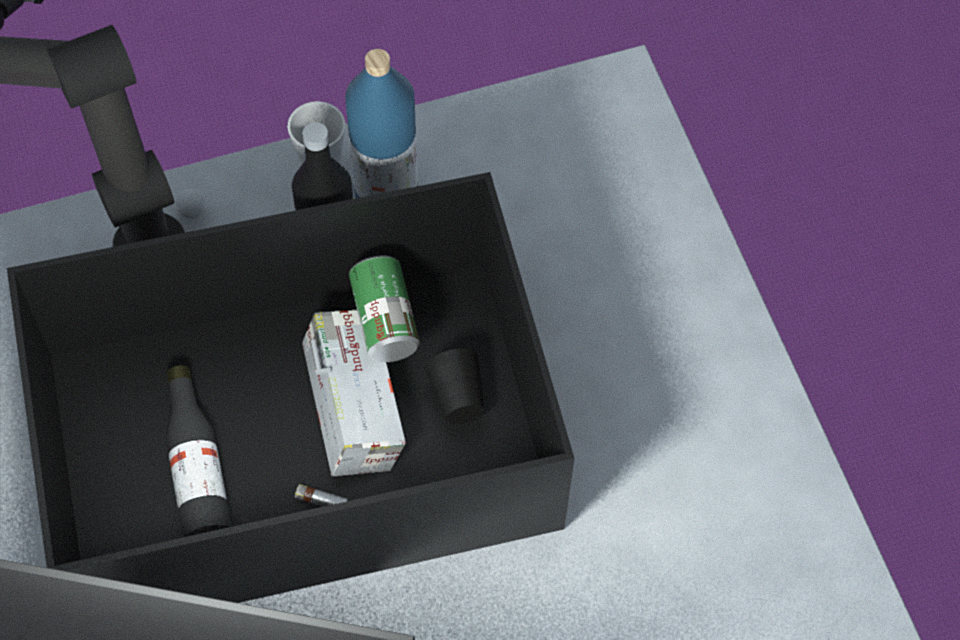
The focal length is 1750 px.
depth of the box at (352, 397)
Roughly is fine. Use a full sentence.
The distance from the camera to the box at (352, 397) comes out to 2.2 meters.

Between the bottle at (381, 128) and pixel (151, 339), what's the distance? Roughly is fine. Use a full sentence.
Measured point to point, the bottle at (381, 128) and pixel (151, 339) are 0.4 meters apart.

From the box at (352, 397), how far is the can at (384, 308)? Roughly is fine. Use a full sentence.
Between the box at (352, 397) and the can at (384, 308), the distance is 0.1 meters.

